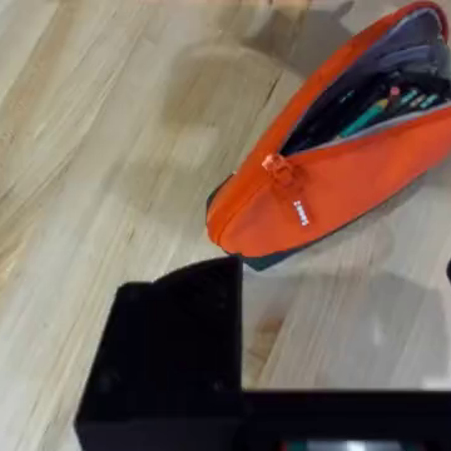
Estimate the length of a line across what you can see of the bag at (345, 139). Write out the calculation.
Real size ≈ 22.8 cm
Endpoints: (216, 244), (449, 57)
Apparent size = √((449 - 216)² + (244 - 57)²) = 299 px
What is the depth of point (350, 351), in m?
0.354
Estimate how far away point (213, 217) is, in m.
0.329
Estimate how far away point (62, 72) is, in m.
0.428
